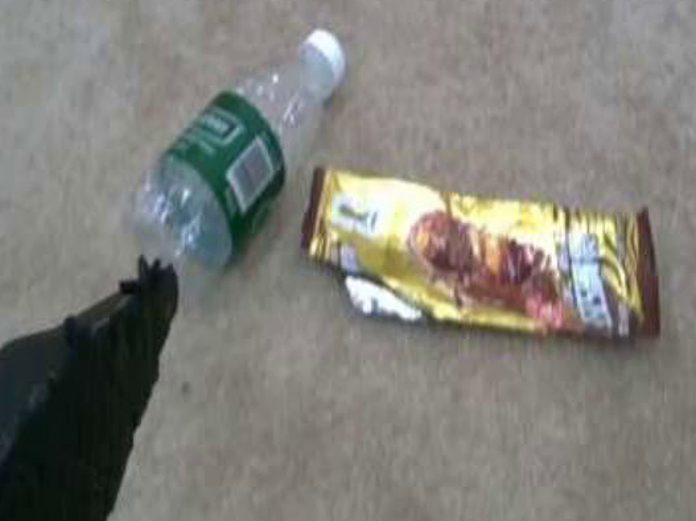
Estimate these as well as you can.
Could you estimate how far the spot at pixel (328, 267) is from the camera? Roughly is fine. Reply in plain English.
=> The spot at pixel (328, 267) appears at a camera distance of 40 cm.
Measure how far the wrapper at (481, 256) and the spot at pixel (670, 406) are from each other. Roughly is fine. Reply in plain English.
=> The segment joining the wrapper at (481, 256) and the spot at pixel (670, 406) has a length of 12 cm.
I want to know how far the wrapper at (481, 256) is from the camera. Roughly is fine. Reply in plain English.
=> By my estimate, the wrapper at (481, 256) is 38 cm from the camera.
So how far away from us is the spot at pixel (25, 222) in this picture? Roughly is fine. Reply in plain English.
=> The spot at pixel (25, 222) lies at roughly 44 cm from the camera.
